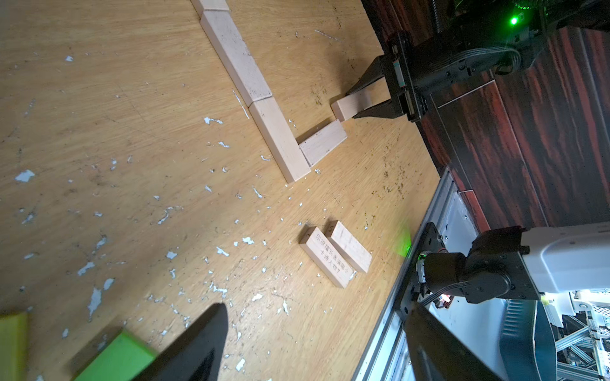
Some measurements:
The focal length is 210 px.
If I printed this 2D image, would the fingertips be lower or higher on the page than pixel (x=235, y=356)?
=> higher
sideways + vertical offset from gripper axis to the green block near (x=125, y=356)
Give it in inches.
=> left by 4 in / down by 2 in
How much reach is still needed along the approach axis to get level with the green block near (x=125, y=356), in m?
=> around 0.01 m
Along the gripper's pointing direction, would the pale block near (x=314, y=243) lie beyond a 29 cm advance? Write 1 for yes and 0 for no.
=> 0
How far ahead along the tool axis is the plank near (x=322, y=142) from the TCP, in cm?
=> around 21 cm
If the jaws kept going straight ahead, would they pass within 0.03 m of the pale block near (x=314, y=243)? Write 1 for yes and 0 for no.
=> 0
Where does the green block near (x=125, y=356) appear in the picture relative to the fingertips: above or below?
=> below
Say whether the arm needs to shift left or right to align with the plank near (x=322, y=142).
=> right
